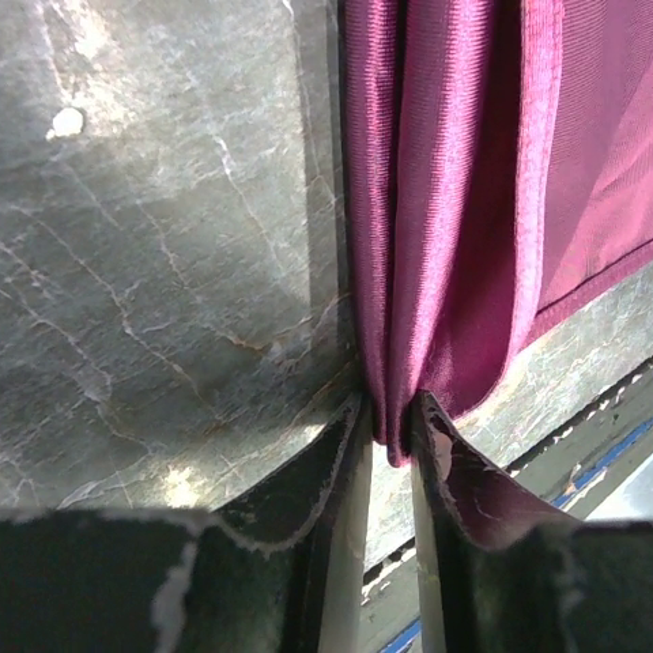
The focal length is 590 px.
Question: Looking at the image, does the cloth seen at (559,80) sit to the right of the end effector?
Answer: Yes.

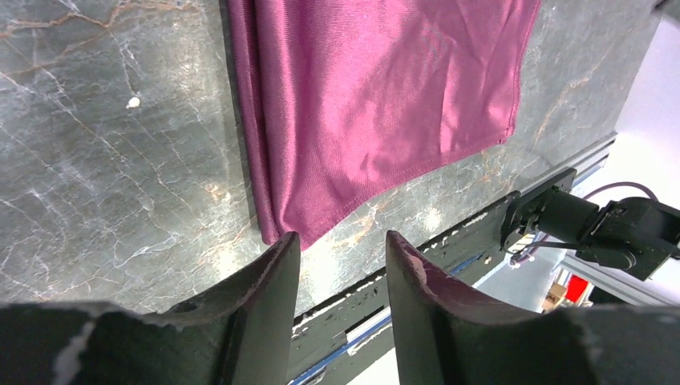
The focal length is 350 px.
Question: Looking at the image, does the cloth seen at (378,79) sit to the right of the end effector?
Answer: Yes.

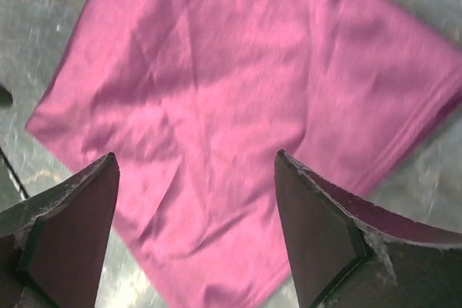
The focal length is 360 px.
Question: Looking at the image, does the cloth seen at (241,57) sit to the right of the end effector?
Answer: Yes.

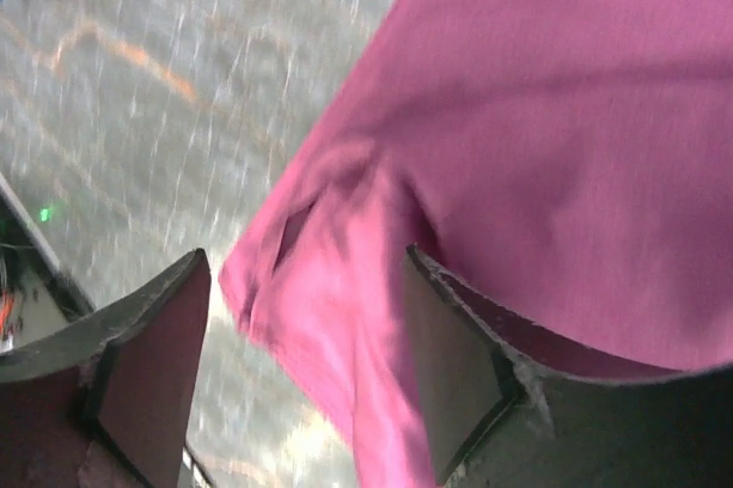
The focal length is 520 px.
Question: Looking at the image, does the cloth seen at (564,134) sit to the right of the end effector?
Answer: Yes.

